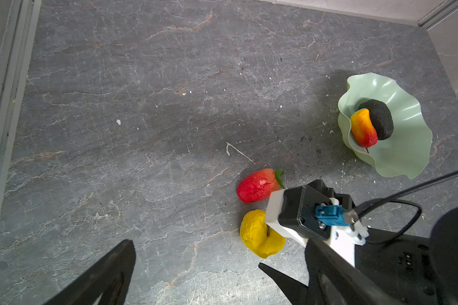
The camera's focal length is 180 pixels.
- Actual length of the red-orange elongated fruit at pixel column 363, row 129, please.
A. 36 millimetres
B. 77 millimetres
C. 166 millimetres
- B.
